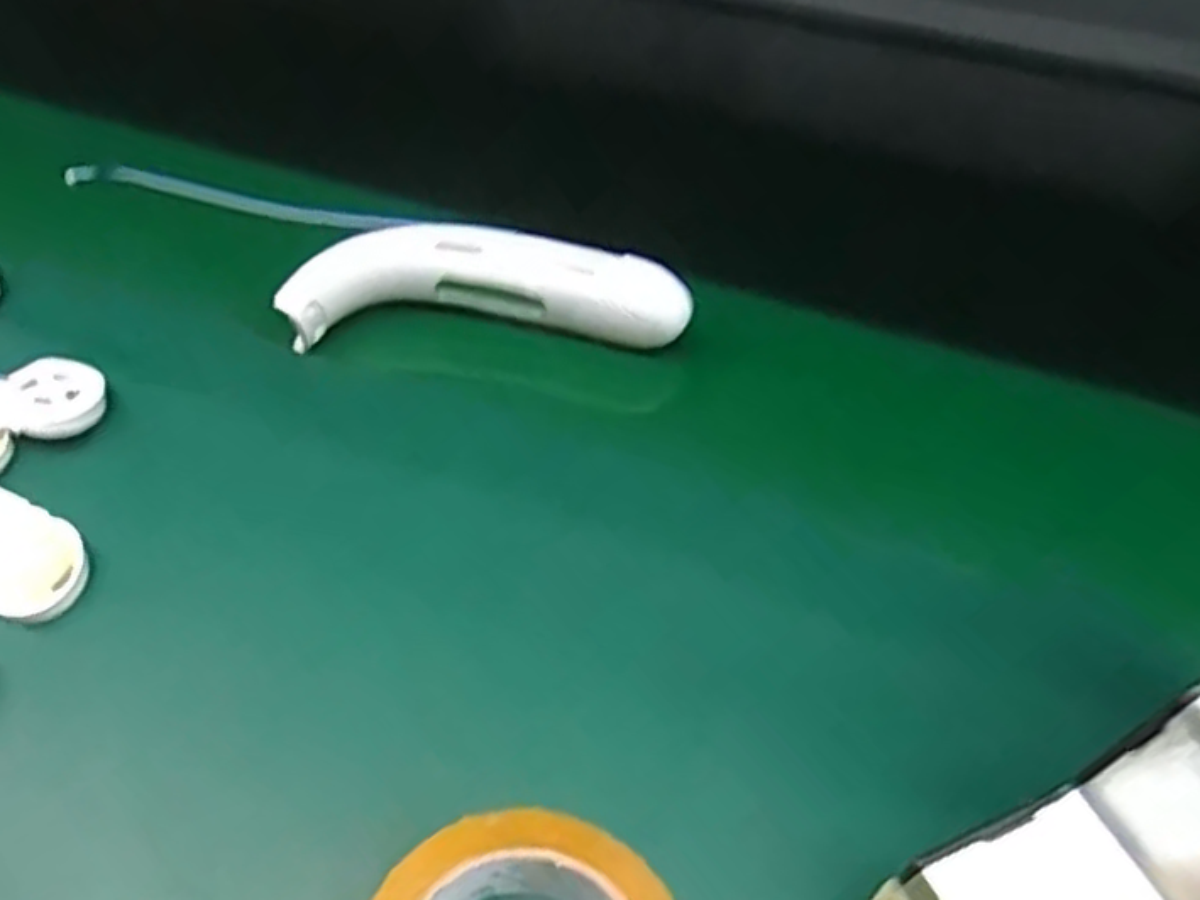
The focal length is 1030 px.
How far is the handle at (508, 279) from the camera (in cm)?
52.6
